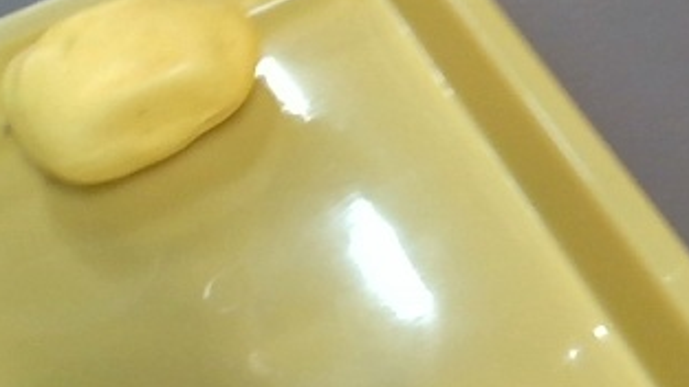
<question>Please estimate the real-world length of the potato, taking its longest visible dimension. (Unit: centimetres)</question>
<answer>9.0</answer>
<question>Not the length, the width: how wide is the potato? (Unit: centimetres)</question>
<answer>5.7</answer>
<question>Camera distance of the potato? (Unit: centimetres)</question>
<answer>28.8</answer>
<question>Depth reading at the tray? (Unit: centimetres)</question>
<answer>28.7</answer>
